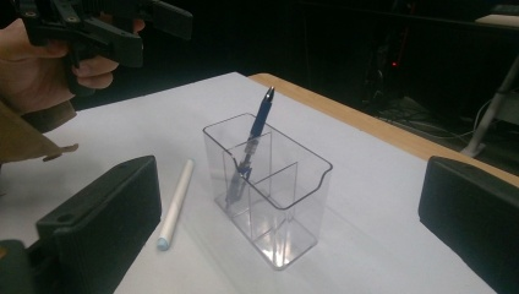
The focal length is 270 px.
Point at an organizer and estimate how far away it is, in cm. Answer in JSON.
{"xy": [288, 189], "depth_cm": 27.2}
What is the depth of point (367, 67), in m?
1.708
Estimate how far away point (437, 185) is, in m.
0.081
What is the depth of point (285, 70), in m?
1.521
